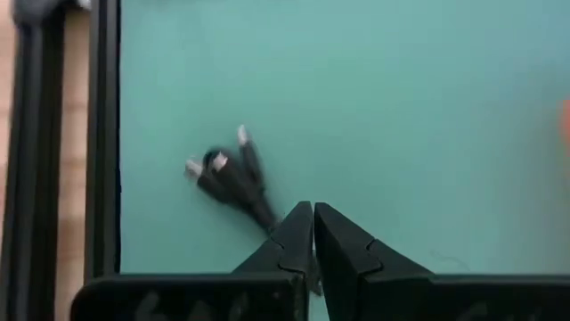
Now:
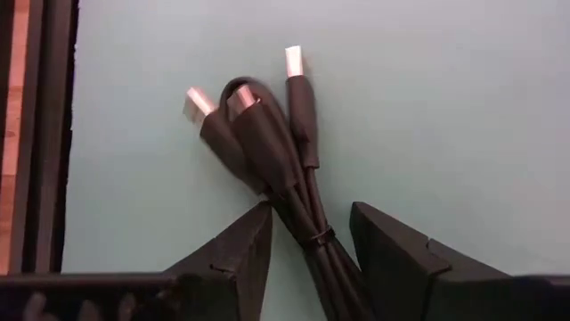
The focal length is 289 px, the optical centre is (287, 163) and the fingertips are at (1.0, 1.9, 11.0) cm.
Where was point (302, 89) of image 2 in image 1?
[249, 150]
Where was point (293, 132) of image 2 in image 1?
[248, 171]
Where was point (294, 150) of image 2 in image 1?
[250, 181]
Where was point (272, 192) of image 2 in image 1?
[244, 209]
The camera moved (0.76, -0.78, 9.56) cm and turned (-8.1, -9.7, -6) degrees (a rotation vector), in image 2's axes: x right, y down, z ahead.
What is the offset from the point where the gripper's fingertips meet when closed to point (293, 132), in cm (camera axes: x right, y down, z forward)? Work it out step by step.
Same point in image 1: (248, 171)
Lens distortion: small
Without the rotation = (248, 171) rotated by (8.1, 9.7, 6) degrees = (299, 129)
Parallax in x = 299 - 293 = 6 px, too small to triangulate
Estimated depth ≈ 9.9 cm
Right of the camera = (x - centre x) · depth / focal length = (293 - 287) · 9.9 / 289 = 0.2 cm
Down from the camera = (y - centre y) · depth / focal length = (132 - 163) · 9.9 / 289 = -1.1 cm
From the fingertips = (right, down, depth) - fingertips = (0.2, -1.1, 9.9) - (1.0, 1.9, 11.0) = (-0.8, -3.0, -1.1) cm
If I closed now, would that point be between the fingertips? no
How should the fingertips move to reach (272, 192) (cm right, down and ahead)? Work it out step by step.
Same point in image 1: (244, 209)
Lens distortion: small
Without the rotation = (244, 209) rotated by (8.1, 9.7, 6) degrees = (291, 165)
Parallax in y = 165 - 192 = -27 px
Pixels from centre = 165 - 163 = 2 px
Depth = (focal length · move down - pixels from centre · move ahead) / parallax = (289 · (-0.78) - 2 · 9.56) / (-27) = (-225.42 - 19.12) / (-27) = -244.54 / (-27) = 9.1 cm
Right of the camera = (x - centre x) · depth / focal length = (272 - 287) · 9.1 / 289 = -0.5 cm
Down from the camera = (y - centre y) · depth / focal length = (192 - 163) · 9.1 / 289 = 0.9 cm
From the fingertips = (right, down, depth) - fingertips = (-0.5, 0.9, 9.1) - (1.0, 1.9, 11.0) = (-1.5, -1.0, -1.9) cm
If I closed now, would that point be between the fingertips? maybe
